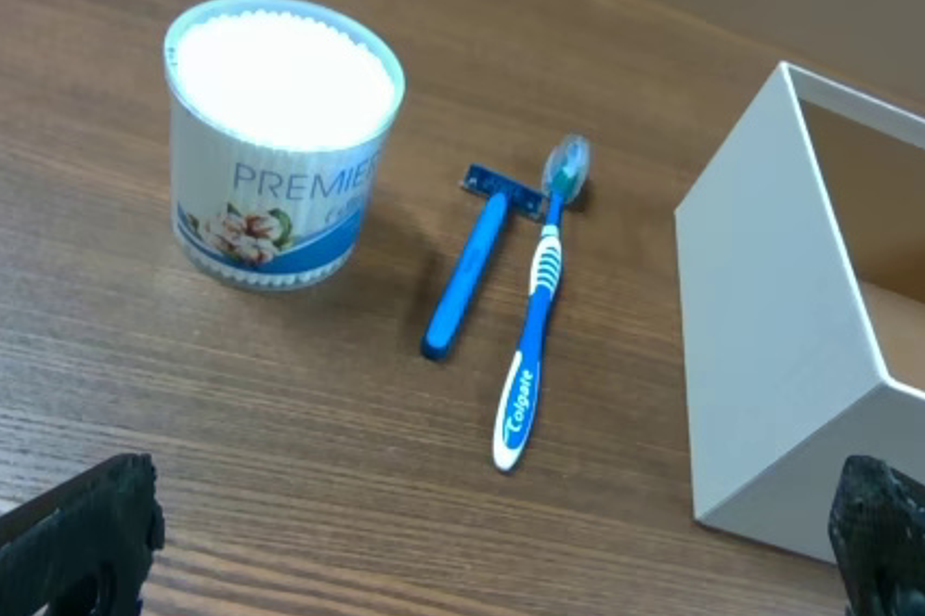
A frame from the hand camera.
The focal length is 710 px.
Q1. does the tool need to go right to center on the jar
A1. No

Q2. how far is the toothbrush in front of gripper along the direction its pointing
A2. 171 millimetres

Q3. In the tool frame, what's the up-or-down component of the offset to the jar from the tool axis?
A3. Up 2 millimetres

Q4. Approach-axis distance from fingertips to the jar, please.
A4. 142 millimetres

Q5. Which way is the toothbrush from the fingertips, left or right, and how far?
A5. Right 13 millimetres

